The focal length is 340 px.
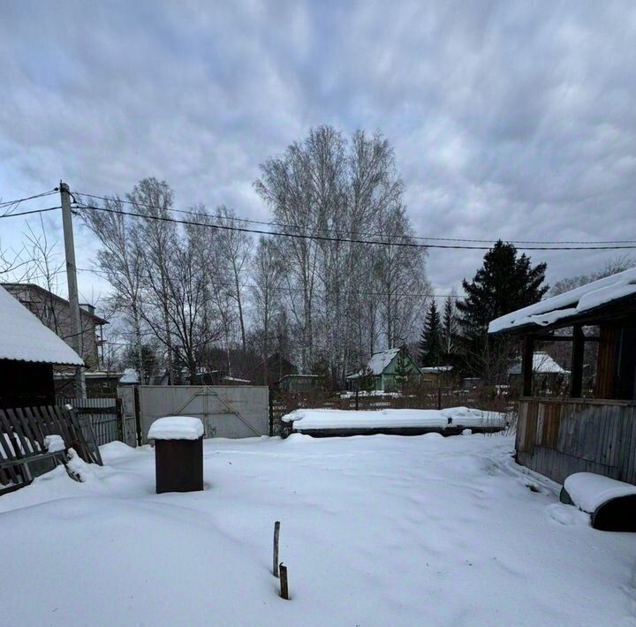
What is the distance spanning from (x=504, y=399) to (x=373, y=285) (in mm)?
11415

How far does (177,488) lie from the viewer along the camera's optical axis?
13.6 feet

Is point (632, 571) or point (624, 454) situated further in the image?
point (624, 454)

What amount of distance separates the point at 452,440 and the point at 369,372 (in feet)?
22.1

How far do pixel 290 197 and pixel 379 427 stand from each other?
1565 centimetres

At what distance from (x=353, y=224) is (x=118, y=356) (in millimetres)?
19178

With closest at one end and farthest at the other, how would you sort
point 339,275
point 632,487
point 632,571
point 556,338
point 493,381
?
point 632,571 < point 632,487 < point 556,338 < point 493,381 < point 339,275

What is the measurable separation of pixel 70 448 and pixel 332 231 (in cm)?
1737

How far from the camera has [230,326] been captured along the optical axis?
2112 cm

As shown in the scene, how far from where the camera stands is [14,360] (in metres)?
6.67

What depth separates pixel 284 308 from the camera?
23.4 m

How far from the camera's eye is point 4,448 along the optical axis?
13.3ft

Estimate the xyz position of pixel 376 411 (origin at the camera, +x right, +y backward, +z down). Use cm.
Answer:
(164, -958, 276)

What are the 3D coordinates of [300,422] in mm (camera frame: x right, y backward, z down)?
(-435, -8641, 2755)

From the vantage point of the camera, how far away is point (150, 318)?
59.6 feet

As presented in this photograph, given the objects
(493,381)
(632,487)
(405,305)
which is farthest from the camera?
(405,305)

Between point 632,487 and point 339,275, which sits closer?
point 632,487

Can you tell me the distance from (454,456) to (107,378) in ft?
81.6

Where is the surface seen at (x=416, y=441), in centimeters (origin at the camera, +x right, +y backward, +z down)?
(235, -818, 305)

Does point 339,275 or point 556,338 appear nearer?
point 556,338

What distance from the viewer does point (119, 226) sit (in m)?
18.8

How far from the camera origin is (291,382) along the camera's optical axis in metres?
19.9

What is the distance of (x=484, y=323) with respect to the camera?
21219 mm
